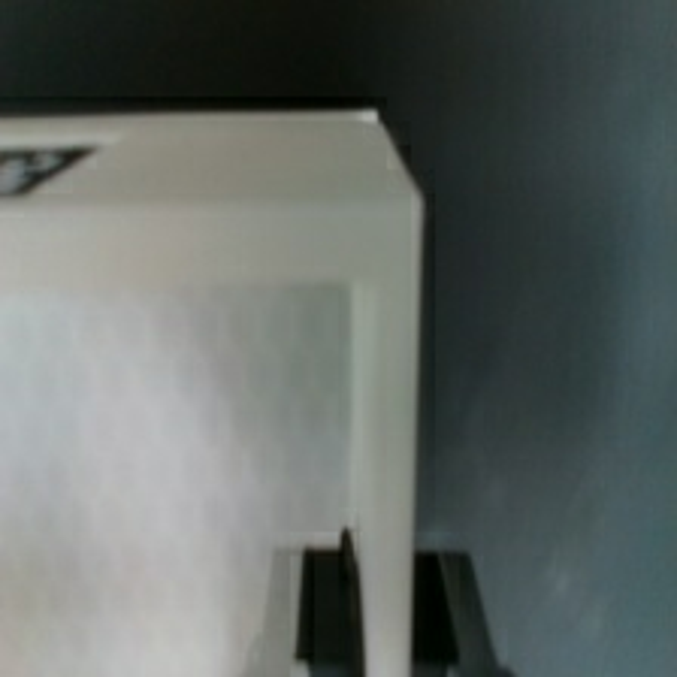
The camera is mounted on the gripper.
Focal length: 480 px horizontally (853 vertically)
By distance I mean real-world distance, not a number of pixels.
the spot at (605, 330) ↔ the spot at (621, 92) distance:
3.1 cm
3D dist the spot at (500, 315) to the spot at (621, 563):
5.3 cm
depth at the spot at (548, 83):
10.6 cm
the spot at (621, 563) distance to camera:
12.7 cm
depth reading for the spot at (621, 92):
10.6 cm
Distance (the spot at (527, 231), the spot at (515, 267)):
0.5 cm
